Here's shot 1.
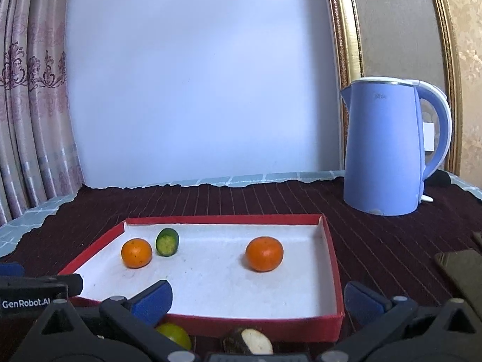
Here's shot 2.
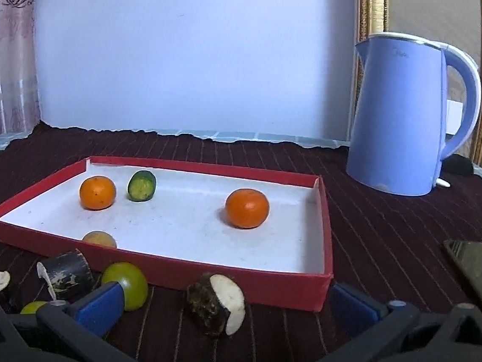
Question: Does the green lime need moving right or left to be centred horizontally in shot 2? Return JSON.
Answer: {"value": "right"}

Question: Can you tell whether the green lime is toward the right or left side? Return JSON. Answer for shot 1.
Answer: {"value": "left"}

